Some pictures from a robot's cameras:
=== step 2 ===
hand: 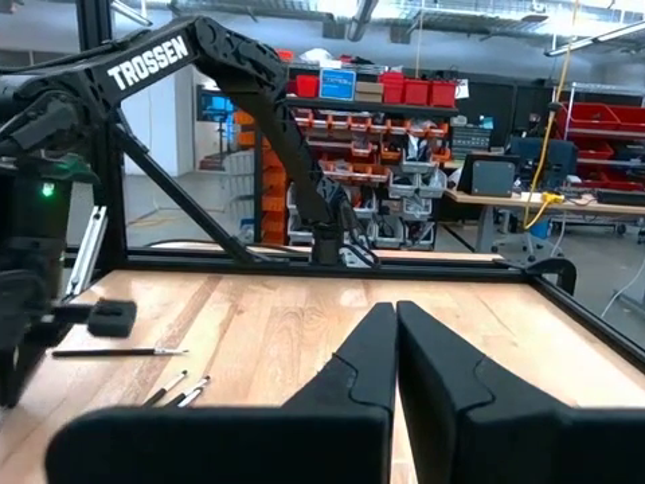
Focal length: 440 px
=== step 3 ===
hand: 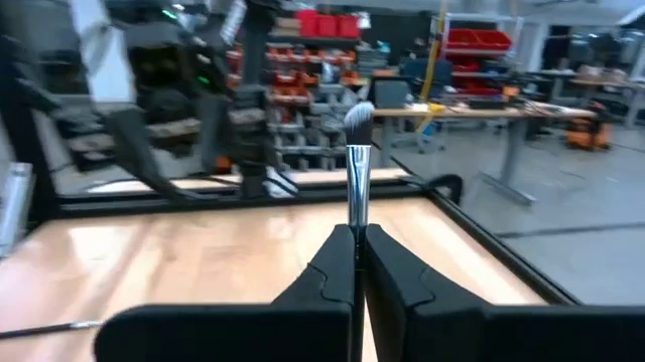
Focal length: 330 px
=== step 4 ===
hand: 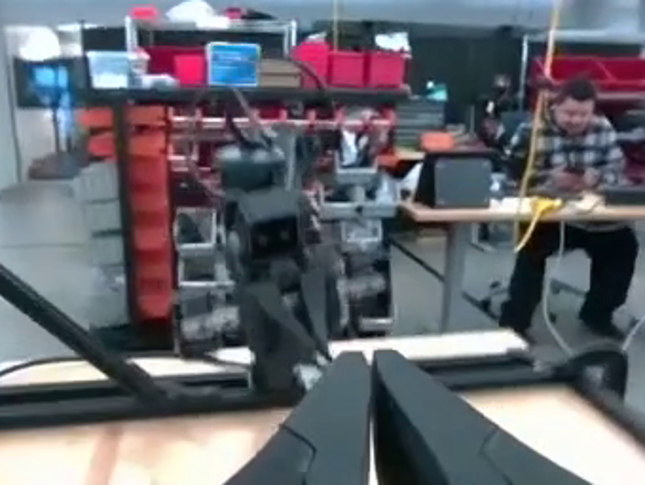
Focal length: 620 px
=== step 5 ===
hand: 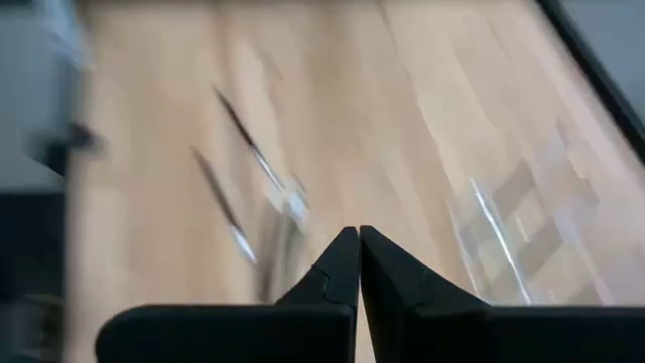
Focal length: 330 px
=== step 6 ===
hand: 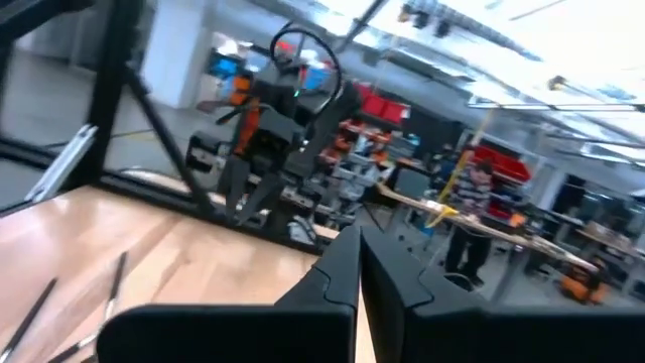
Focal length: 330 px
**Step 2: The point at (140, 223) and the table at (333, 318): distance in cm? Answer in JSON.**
{"value_cm": 342}

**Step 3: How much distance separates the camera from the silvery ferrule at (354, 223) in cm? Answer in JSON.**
{"value_cm": 10}

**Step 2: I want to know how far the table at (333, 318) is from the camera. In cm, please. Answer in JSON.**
{"value_cm": 59}

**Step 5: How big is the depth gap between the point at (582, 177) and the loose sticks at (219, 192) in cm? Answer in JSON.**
{"value_cm": 8}

